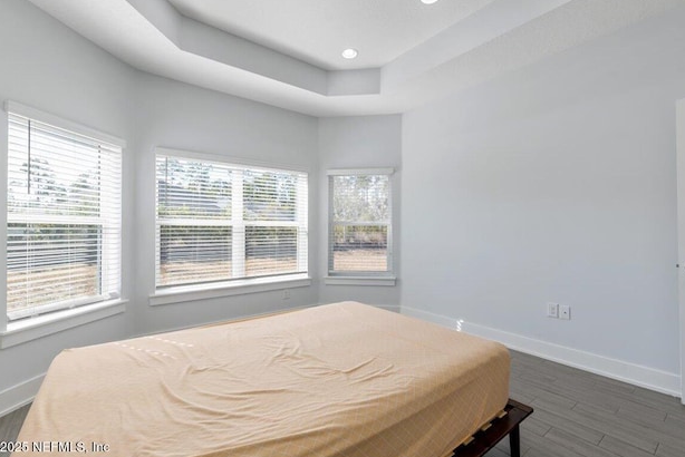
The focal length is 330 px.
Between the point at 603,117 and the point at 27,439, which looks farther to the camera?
the point at 603,117

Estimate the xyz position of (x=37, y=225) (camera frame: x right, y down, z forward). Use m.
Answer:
(-2.14, -0.02, 2.33)

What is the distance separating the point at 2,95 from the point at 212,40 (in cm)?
150

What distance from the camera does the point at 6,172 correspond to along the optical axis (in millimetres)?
2101

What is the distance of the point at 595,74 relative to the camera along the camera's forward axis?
2.65m

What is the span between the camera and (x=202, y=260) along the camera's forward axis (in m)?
3.58

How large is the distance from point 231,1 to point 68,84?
137 cm

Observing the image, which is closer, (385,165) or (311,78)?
(311,78)

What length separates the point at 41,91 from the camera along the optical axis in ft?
7.57

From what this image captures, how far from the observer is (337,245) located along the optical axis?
14.4 ft

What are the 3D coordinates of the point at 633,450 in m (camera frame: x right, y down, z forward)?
(1.51, 1.16, 1.71)

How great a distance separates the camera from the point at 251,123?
385cm

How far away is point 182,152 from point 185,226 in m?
0.76

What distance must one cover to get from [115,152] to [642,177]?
14.1 feet

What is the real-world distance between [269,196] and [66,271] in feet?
6.82

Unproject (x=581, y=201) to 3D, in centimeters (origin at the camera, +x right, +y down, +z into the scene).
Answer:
(198, -23, 274)

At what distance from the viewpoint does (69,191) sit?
101 inches

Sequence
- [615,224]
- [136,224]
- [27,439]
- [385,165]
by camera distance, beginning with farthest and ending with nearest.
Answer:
[385,165], [136,224], [615,224], [27,439]

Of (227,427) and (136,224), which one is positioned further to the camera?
(136,224)

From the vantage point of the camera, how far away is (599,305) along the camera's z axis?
8.66 ft

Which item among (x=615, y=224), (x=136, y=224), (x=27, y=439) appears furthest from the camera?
(x=136, y=224)

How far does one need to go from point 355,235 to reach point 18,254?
316 centimetres

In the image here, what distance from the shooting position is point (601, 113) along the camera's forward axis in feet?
8.61
